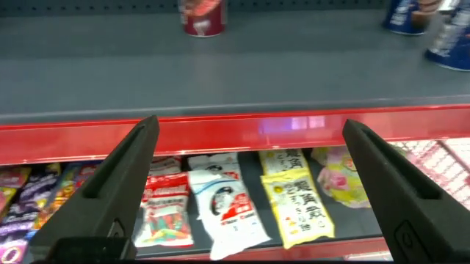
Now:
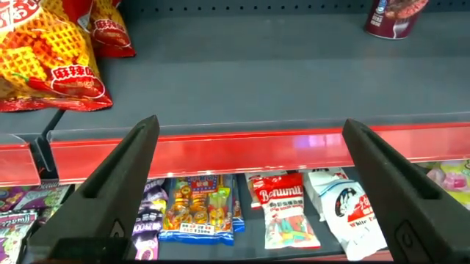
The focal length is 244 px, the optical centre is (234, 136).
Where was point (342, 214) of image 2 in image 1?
[218, 213]
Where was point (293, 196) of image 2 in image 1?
[174, 195]
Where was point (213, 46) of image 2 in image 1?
[15, 46]
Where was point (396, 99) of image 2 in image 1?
[129, 96]
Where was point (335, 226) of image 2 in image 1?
[208, 225]
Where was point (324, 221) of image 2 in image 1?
[200, 220]
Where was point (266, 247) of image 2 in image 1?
[135, 245]
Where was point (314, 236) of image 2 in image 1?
[189, 234]
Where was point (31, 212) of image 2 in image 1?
out of view
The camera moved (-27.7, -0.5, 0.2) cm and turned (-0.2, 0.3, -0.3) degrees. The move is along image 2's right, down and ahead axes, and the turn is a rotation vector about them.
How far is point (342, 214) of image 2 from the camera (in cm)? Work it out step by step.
Same point in image 1: (218, 213)
Lens distortion: small
Corrected for the turn = (218, 213) rotated by (0.2, -0.3, 0.3) degrees = (216, 212)
Disparity in x = 216 - 342 = -126 px
Pixels from centre = 216 - 234 = -18 px
Depth = (focal length · move right - pixels from centre · move ahead) / disparity = (244 · (-27.7) - (-18) · 0.2) / (-126) = (-6758.8 - (-3.6)) / (-126) = -6755.2 / (-126) = 53.6 cm
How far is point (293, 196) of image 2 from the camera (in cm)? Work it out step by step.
Same point in image 1: (174, 195)
Lens distortion: small
Corrected for the turn = (174, 195) rotated by (0.2, -0.3, 0.3) degrees = (172, 194)
Disparity in x = 172 - 293 = -121 px
Pixels from centre = 172 - 234 = -62 px
Depth = (focal length · move right - pixels from centre · move ahead) / disparity = (244 · (-27.7) - (-62) · 0.2) / (-121) = (-6758.8 - (-12.4)) / (-121) = -6746.4 / (-121) = 55.8 cm
